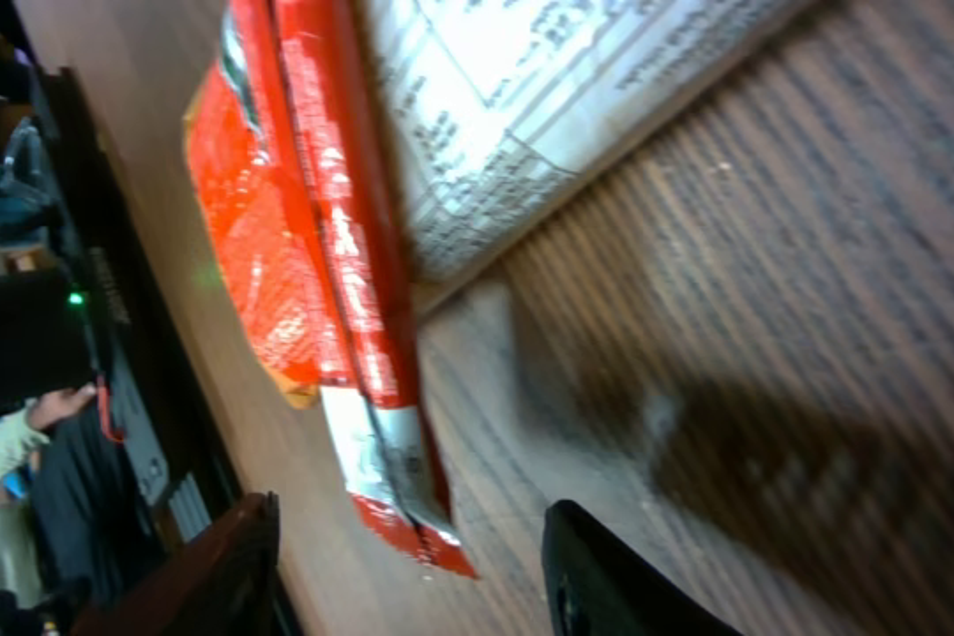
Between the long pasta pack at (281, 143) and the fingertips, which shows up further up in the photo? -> In the photo, the long pasta pack at (281, 143) appears further up.
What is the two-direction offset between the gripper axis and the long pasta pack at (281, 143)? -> It's 2.1 cm left and 5.8 cm up.
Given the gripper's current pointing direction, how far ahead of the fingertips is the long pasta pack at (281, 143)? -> About 2.4 cm.
